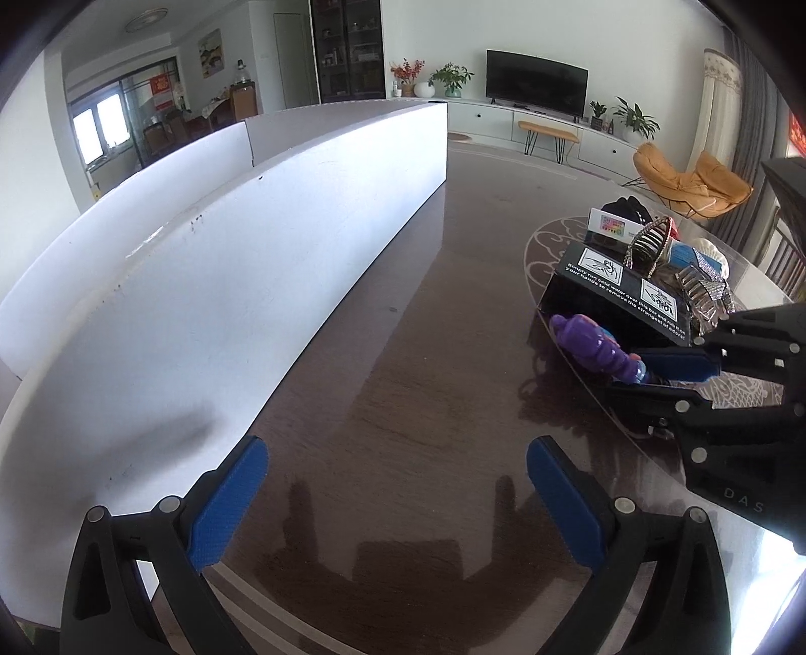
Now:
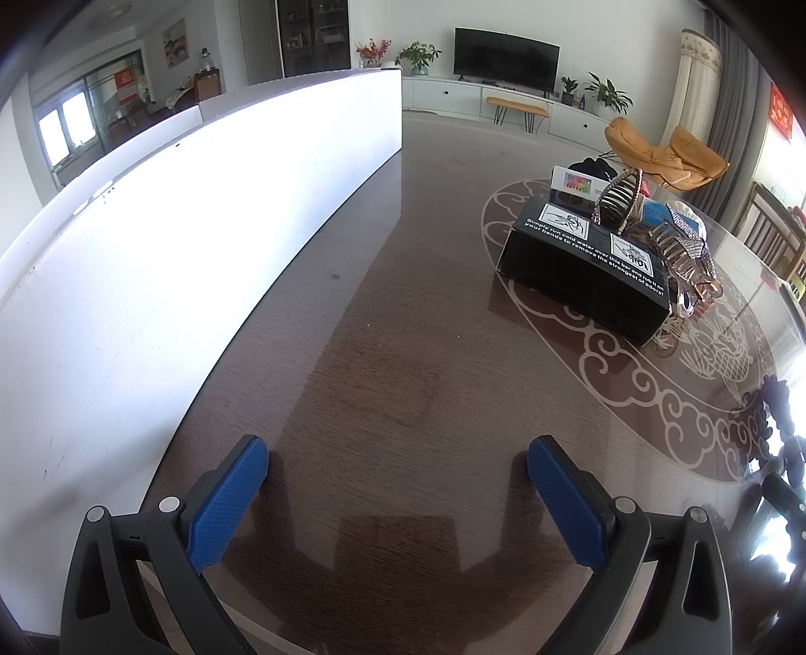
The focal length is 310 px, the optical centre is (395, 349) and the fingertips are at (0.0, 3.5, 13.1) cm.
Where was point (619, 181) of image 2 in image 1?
[652, 227]
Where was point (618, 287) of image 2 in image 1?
[645, 331]
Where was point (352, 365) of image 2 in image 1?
[394, 390]
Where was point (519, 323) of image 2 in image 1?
[556, 360]
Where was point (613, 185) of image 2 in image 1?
[646, 231]
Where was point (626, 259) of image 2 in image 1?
[654, 304]
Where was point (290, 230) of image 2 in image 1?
[350, 261]
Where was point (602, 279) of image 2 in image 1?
[632, 322]
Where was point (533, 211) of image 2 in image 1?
[573, 255]
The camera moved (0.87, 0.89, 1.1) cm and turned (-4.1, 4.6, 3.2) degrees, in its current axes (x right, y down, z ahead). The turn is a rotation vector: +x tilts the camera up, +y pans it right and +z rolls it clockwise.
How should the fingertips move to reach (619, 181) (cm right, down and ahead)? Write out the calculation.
Same point in image 1: (652, 227)
Lens distortion: too large to triangulate
Depth by eye: about 17.3 cm
Right of the camera: about 18.1 cm
Down from the camera: about -13.6 cm
Offset = (right, down, depth) - fingertips = (18.1, -13.6, 17.3) - (0.0, 3.5, 13.1) = (18.1, -17.1, 4.2) cm
Between the fingers? no
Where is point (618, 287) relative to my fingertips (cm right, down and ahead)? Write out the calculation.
Same point in image 1: (645, 331)
Lens distortion: too large to triangulate
Depth by eye: about 14.6 cm
Right of the camera: about 13.2 cm
Down from the camera: about -3.6 cm
Offset = (right, down, depth) - fingertips = (13.2, -3.6, 14.6) - (0.0, 3.5, 13.1) = (13.2, -7.1, 1.5) cm
Between the fingers? no
